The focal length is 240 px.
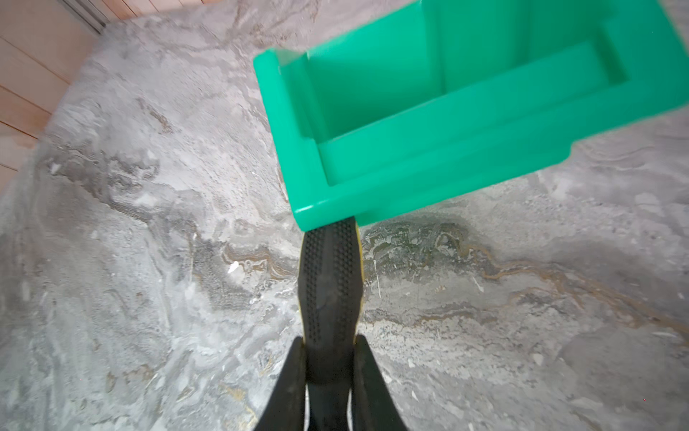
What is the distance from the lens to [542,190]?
17.8cm

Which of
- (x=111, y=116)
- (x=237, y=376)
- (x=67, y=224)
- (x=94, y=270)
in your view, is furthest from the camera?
(x=111, y=116)

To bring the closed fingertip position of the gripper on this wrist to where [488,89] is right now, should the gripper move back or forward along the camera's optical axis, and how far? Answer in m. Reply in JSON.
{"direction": "back", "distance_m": 0.019}

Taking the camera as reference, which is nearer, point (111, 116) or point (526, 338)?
point (526, 338)

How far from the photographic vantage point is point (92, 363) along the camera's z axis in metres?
0.24

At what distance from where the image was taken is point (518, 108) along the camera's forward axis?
0.07m

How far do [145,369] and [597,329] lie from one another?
350mm

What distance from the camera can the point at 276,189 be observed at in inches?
9.63

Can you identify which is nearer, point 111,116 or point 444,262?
point 444,262

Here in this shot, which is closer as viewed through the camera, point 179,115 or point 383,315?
point 383,315

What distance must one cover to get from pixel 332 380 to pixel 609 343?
7.27 inches

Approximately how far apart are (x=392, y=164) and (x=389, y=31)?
0.303 feet

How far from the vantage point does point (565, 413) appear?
140 millimetres

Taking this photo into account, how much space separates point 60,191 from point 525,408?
568 millimetres

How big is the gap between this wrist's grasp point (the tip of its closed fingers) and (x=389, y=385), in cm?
10.5

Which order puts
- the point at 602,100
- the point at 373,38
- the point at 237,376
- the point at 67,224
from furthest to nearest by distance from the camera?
the point at 67,224 → the point at 237,376 → the point at 373,38 → the point at 602,100

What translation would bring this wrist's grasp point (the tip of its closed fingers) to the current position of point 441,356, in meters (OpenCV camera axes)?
(0.078, 0.042, 0.070)

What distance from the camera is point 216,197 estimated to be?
26.4cm

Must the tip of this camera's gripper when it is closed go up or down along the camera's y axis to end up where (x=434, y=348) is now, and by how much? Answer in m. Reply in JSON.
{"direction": "down", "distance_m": 0.038}

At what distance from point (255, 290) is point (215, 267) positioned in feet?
0.17

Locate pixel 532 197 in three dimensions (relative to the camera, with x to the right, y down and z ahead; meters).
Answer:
(0.151, -0.010, 0.179)

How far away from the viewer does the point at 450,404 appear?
15.5cm

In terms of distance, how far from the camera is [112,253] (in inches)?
11.11

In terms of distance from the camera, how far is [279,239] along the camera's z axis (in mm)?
226

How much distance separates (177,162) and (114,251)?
120 millimetres

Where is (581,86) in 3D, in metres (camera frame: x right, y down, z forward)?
(0.072, -0.033, 0.069)

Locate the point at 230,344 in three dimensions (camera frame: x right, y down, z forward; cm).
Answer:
(-8.5, 10.7, 20.8)
